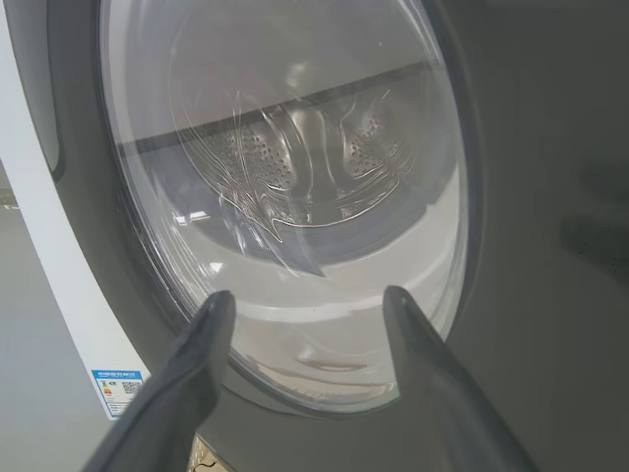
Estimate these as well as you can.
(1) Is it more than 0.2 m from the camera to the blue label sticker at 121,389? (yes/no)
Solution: Yes
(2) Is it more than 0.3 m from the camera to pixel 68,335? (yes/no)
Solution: Yes
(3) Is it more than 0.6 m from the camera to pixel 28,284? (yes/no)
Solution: Yes
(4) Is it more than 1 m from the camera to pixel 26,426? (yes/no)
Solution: No
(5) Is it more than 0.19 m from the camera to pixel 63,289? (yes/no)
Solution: Yes
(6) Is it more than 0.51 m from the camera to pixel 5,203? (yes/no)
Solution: Yes
